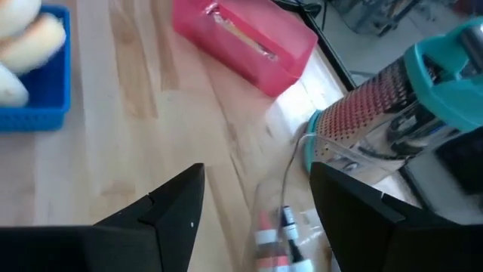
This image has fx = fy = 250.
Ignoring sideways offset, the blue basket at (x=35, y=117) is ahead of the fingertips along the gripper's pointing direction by 134 mm.
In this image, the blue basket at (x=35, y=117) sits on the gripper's left.
